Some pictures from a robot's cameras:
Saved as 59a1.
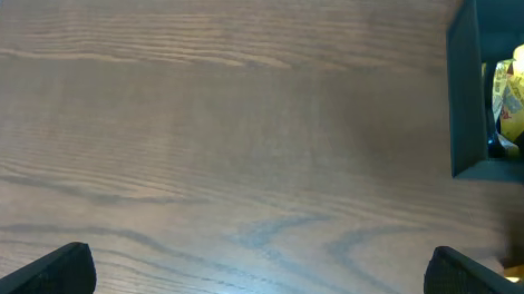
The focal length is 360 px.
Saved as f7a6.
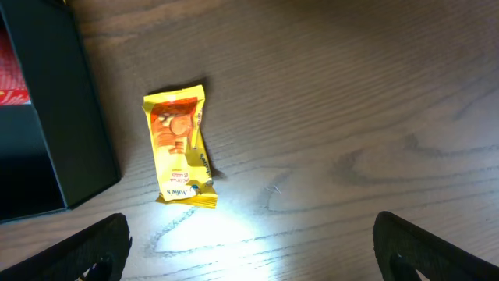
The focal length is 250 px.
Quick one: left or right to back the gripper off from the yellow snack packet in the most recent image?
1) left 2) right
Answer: 2)
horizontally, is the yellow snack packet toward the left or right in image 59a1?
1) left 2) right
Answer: 2)
